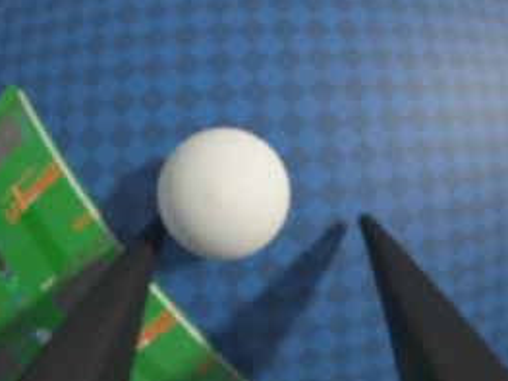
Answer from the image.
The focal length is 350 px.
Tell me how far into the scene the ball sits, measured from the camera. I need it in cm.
9.7 cm.
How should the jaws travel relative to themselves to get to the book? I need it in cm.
11.0 cm left, 2.0 cm down and 2.6 cm back.
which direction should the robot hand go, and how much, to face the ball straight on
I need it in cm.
1.1 cm left and 3.3 cm up.
